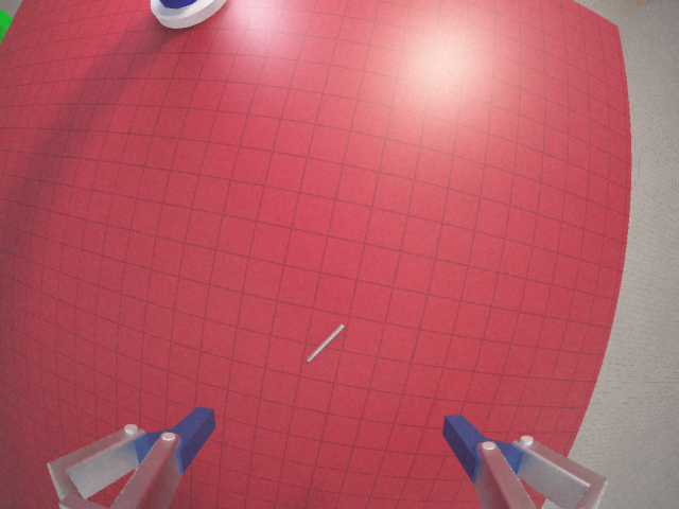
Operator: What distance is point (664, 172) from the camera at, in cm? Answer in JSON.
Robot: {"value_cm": 119.2}
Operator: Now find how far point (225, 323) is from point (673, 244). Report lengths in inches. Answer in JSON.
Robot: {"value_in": 81.5}
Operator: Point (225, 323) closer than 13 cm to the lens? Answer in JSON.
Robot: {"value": false}
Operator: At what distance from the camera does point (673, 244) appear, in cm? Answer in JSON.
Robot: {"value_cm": 119.7}
